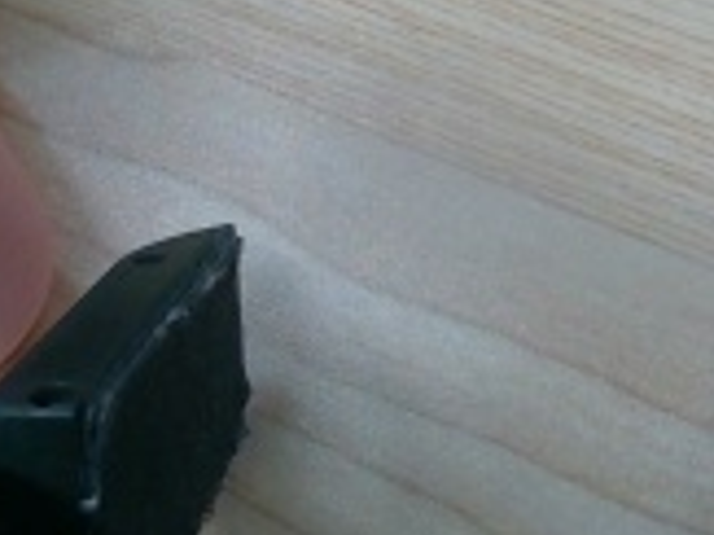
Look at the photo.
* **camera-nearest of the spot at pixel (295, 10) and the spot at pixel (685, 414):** the spot at pixel (685, 414)
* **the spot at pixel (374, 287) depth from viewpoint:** 11 centimeters
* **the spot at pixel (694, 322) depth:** 11 centimeters
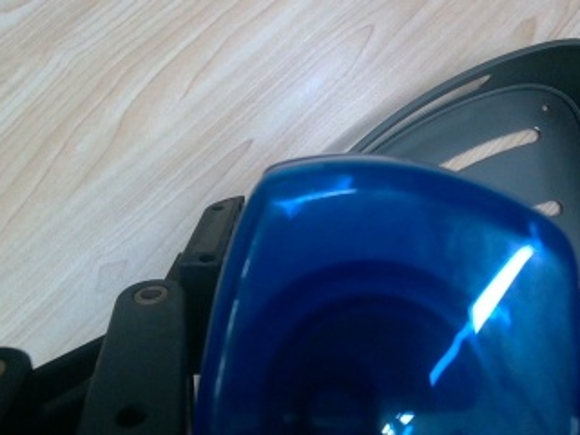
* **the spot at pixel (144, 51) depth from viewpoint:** 23 centimeters
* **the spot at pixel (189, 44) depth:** 23 centimeters
